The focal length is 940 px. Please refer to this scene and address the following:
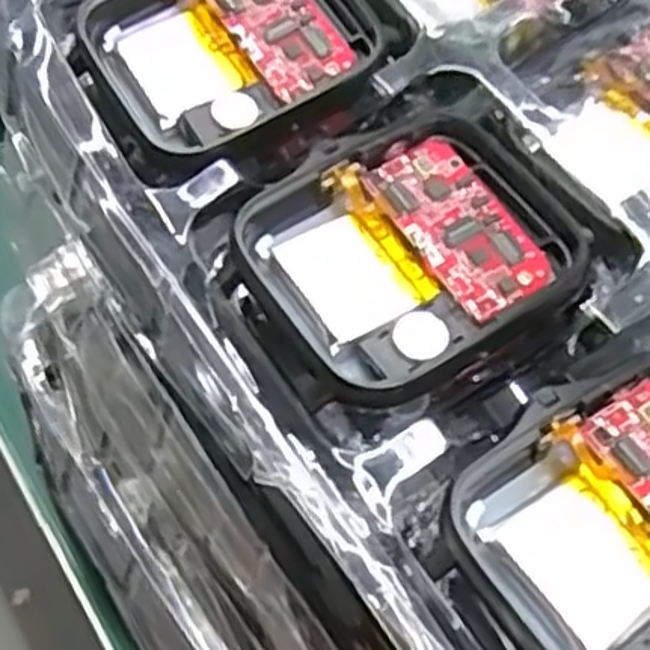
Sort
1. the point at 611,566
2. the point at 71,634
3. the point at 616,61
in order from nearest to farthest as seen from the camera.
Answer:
the point at 611,566, the point at 616,61, the point at 71,634

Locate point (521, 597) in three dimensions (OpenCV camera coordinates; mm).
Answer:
(23, 32, 111)

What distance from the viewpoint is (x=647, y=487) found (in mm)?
117

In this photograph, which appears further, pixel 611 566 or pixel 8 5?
pixel 8 5

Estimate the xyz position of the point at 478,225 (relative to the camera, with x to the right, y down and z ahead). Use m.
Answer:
(0.022, -0.014, 0.138)

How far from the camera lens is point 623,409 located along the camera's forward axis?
0.402ft

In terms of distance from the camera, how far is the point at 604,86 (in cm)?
16.2

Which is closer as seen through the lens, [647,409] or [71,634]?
[647,409]

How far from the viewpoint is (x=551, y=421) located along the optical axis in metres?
0.119

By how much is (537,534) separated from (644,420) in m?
0.021

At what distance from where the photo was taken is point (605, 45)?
16.3 centimetres

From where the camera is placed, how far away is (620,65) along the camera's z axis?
0.162 meters

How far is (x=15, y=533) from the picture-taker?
940mm

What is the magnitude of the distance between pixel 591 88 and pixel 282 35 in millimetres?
52

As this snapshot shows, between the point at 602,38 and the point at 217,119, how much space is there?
0.067 meters

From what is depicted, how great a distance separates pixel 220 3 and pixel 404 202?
4.9 cm

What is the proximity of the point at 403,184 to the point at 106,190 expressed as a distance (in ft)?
0.146

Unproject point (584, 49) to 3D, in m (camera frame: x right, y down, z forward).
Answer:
(0.043, -0.046, 0.162)

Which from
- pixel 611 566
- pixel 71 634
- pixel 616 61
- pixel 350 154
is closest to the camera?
pixel 611 566

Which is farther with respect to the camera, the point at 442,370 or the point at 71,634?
the point at 71,634

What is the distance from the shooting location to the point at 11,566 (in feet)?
3.074

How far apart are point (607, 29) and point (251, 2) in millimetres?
60

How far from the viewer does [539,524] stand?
0.376 feet
